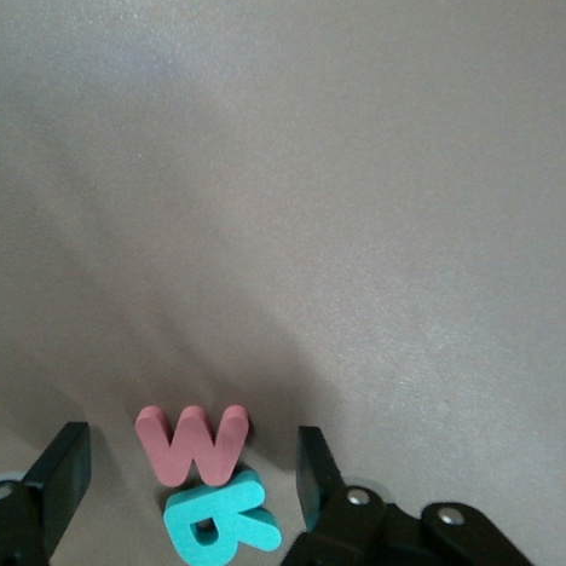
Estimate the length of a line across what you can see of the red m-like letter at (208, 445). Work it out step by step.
Actual span ≈ 3.2 cm
Edge pixels: (143, 447), (244, 445)
Apparent span = sqrt((244 - 143)^2 + (447 - 445)^2) = 101 px
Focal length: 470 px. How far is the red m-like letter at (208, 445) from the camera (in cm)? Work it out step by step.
Depth = focal length * actual span / apparent span = 470 * 3.2 / 101 = 14.9 cm
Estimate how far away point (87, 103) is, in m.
0.142
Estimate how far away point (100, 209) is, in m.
0.145
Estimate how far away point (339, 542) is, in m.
0.089
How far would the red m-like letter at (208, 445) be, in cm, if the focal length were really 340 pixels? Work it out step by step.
Depth = focal length * actual span / apparent span = 340 * 3.2 / 101 = 10.8 cm
